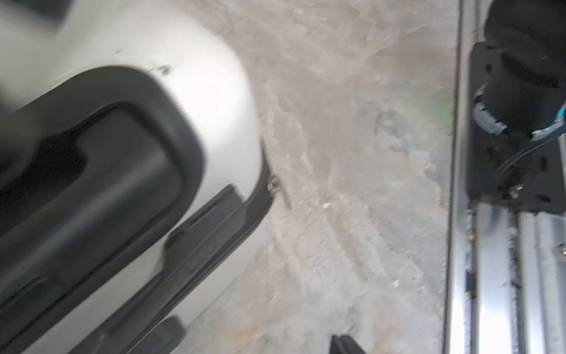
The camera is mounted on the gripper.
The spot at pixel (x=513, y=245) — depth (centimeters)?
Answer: 35.5 cm
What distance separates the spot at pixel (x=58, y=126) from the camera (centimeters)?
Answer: 16.2 cm
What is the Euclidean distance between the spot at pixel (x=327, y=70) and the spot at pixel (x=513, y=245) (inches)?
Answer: 9.4 in
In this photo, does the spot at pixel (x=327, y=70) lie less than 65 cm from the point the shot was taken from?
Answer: yes
